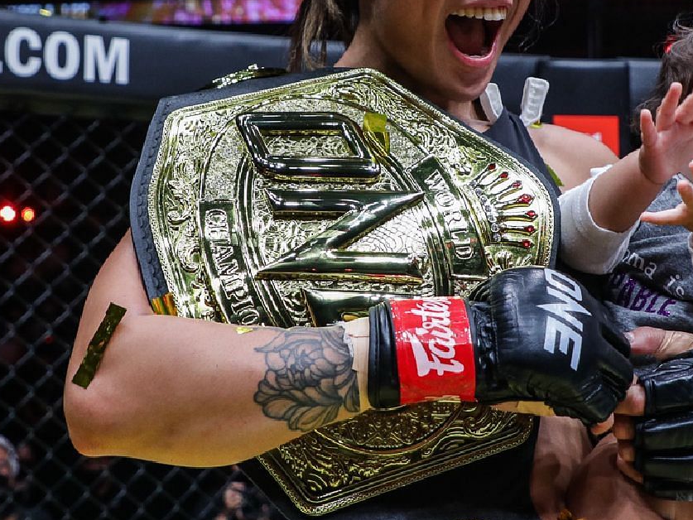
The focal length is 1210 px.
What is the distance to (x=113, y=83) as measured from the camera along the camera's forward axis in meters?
1.61

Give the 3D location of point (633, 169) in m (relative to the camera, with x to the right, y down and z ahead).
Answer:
(0.23, -0.07, 0.96)

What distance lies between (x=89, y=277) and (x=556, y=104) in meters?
3.24

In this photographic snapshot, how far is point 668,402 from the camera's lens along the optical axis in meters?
0.96

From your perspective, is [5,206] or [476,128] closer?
[476,128]

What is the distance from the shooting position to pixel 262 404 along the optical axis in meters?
0.90

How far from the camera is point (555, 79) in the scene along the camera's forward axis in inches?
66.3

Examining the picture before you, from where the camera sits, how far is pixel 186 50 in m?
1.64

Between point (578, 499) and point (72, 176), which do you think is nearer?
point (578, 499)

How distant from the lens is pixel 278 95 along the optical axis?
3.52ft

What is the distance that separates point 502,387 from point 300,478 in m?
0.20

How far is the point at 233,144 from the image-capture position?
1.03 metres

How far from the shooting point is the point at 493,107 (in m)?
1.17

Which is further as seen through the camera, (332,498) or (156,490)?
(156,490)

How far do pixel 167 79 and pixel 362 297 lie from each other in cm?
74

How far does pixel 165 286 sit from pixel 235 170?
119 mm

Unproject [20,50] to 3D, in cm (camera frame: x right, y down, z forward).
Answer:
(-41, -26, 157)

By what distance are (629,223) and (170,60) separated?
81 cm

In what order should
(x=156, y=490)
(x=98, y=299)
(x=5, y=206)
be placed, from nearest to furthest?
(x=98, y=299)
(x=156, y=490)
(x=5, y=206)

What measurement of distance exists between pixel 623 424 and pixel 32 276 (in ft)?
12.4

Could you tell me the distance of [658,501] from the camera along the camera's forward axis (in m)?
1.05

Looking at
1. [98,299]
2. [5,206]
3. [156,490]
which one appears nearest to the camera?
[98,299]

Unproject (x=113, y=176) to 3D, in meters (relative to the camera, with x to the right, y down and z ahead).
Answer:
(-0.92, -0.34, 4.98)
